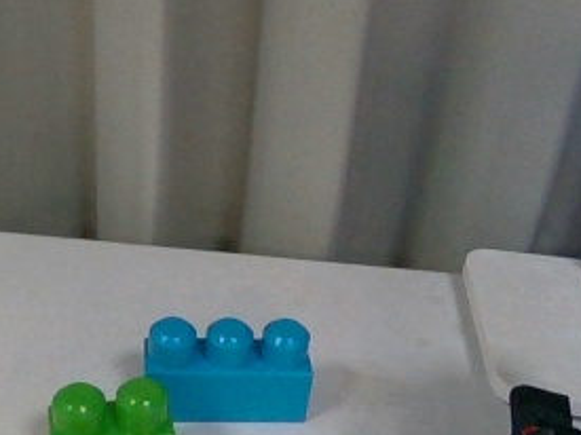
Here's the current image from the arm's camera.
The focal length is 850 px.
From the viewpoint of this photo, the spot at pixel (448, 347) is 597 millimeters away.
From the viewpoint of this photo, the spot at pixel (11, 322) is 561 millimeters away.
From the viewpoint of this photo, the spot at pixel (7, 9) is 616 millimeters away.
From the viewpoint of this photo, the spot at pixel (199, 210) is 705 millimeters away.
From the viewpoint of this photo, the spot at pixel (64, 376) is 514 millimeters away.
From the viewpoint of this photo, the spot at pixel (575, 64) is 633 millimeters away.
